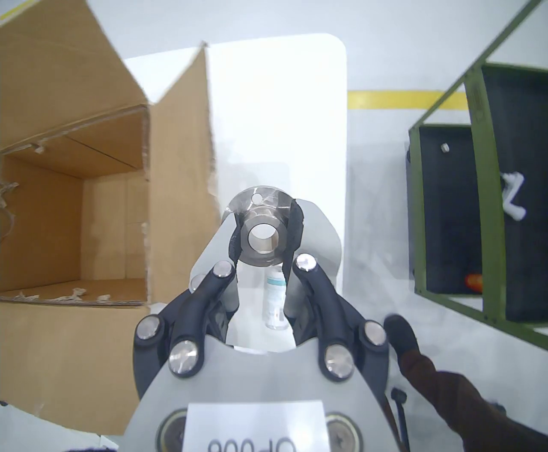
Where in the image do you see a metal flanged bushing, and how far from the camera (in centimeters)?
(263,206), 12.7 centimeters

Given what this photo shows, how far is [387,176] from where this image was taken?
2.980 feet

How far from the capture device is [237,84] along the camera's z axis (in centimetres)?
40.1

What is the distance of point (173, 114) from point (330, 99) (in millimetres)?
291

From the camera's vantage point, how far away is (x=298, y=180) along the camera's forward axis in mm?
363

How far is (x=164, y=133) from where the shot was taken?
212mm

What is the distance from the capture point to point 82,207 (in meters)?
0.44

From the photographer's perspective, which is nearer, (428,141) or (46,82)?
(46,82)

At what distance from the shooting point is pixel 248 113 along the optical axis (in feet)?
1.29

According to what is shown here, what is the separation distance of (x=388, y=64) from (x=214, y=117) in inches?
41.90

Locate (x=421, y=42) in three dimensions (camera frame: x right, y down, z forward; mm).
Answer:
(798, -896, 931)

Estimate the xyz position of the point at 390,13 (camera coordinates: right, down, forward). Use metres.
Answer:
(0.671, -1.089, 0.969)

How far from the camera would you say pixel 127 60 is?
456 mm

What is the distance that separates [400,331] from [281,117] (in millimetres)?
922

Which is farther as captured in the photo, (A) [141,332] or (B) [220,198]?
(B) [220,198]

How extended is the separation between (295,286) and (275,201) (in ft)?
0.19

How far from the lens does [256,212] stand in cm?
12.7

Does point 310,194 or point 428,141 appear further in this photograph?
point 428,141
